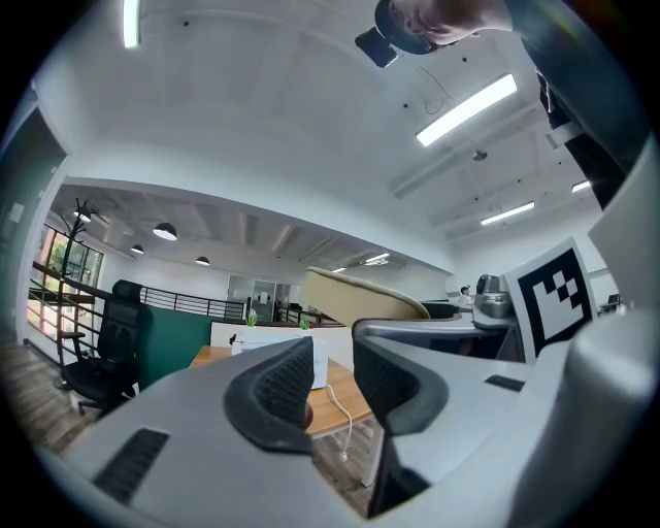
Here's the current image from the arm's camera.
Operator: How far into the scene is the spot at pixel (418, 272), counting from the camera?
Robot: 505.7 centimeters
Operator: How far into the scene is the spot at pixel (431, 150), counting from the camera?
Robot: 198.7 centimeters
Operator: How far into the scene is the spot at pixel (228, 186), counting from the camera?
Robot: 140.4 centimeters
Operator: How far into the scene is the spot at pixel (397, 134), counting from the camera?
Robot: 187.1 centimeters
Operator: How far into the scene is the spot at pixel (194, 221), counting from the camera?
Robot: 416.6 centimeters
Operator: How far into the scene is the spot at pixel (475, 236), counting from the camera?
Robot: 351.4 centimeters
